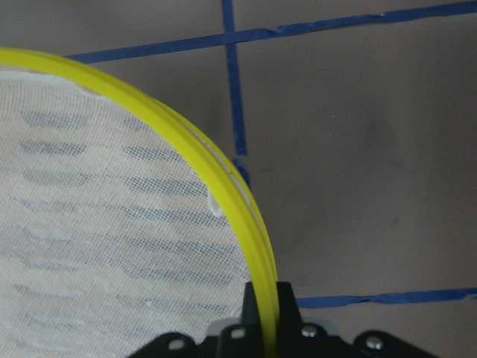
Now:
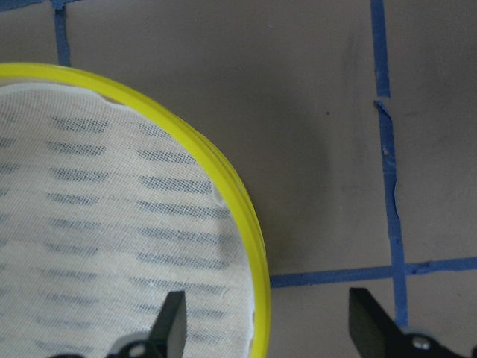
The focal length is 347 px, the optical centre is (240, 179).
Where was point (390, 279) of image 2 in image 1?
hidden
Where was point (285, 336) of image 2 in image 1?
out of view
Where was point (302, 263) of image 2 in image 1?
hidden
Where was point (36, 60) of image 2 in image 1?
out of view
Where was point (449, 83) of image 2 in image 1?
[298, 143]
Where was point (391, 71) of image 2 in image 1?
[248, 133]
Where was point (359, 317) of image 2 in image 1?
on the gripper
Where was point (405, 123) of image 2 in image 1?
[260, 178]
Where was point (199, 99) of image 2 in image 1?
hidden
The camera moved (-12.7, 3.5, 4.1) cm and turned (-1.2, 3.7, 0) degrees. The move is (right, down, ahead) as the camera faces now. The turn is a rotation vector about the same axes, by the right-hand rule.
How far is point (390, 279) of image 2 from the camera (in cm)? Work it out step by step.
Match in image 1: hidden, so can't triangulate
Depth ≈ 27.0 cm
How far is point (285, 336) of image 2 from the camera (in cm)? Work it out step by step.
Match in image 1: out of view, so can't triangulate
Depth ≈ 27.5 cm
